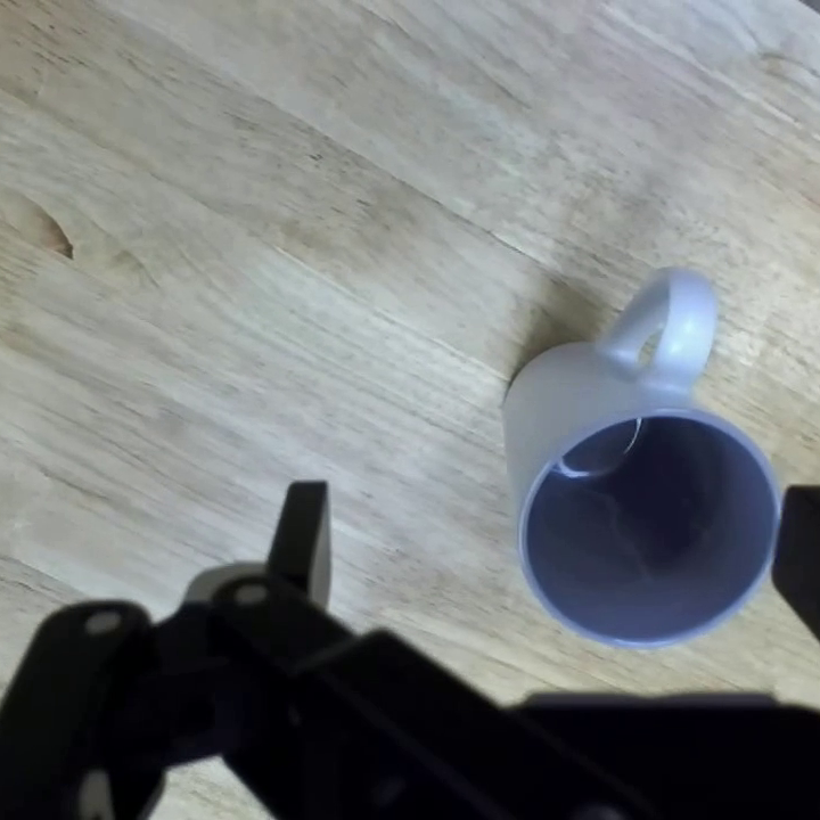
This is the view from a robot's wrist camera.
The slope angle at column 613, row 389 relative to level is 86 degrees.
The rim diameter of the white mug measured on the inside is 7.8 cm.
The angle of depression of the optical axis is 72 degrees.
